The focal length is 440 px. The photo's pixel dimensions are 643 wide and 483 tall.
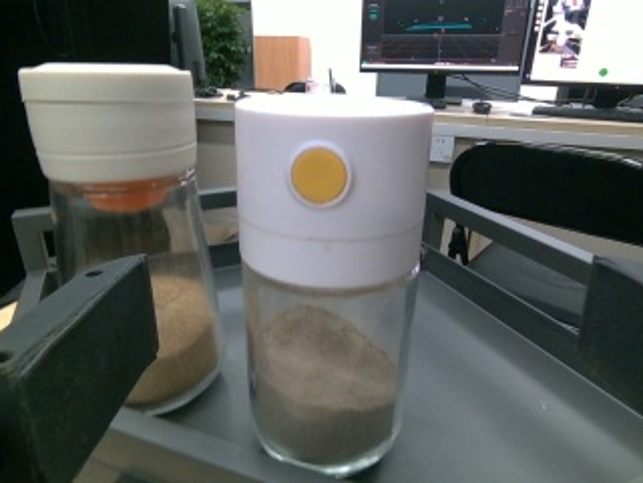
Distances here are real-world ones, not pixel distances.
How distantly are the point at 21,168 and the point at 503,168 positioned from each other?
141.5cm

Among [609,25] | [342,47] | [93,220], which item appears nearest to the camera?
[93,220]

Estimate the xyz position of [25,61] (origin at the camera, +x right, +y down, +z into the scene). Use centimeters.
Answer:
(-90.6, -55.1, 133.9)

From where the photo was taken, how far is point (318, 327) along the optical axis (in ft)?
0.508

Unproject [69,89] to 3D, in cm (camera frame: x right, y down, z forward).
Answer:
(-9.5, -5.7, 16.5)

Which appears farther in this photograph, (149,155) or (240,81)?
(240,81)

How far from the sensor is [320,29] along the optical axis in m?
3.728

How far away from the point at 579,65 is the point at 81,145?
1751mm

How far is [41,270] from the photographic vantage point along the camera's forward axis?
12.23 inches

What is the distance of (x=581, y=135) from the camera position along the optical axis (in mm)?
1297

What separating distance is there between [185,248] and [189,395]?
0.074 meters

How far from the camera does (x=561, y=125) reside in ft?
4.385

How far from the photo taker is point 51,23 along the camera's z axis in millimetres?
1324

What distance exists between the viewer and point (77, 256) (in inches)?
7.36

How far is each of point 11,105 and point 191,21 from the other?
0.982 m

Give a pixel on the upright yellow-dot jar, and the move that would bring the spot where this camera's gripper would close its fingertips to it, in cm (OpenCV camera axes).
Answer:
[328,272], offset (-0.8, 0.4, 3.2)

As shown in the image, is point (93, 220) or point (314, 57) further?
point (314, 57)

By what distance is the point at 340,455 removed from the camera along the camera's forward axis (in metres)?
0.173
